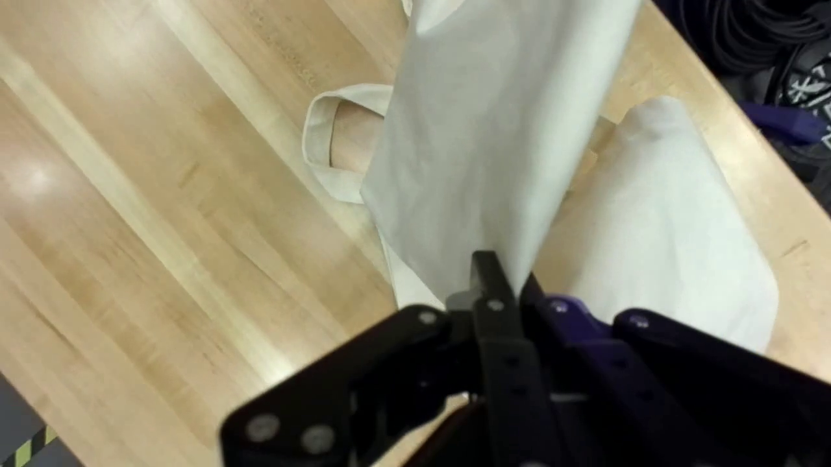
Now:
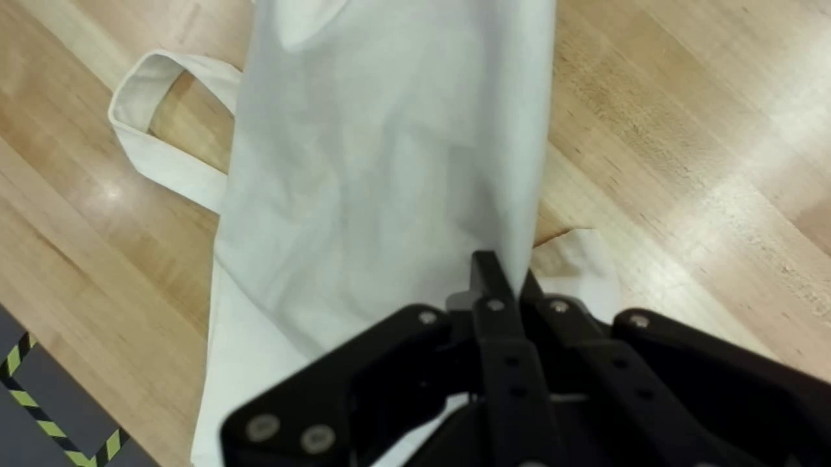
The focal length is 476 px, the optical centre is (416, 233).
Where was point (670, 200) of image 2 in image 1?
hidden
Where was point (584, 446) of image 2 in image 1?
on the gripper
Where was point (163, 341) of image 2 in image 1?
[137, 411]
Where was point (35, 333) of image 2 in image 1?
[24, 394]
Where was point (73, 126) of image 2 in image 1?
[85, 237]
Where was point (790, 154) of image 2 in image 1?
hidden
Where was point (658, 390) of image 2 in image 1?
on the gripper
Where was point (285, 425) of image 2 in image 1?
on the gripper
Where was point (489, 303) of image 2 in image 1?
on the gripper
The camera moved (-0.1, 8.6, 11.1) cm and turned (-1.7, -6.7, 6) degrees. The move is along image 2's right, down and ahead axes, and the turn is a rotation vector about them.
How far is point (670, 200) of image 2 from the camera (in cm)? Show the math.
In image 1: hidden, so can't triangulate
Estimated depth ≈ 25.6 cm
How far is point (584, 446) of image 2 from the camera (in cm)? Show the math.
In image 1: it moves with the camera, so can't triangulate
Estimated depth ≈ 8.3 cm
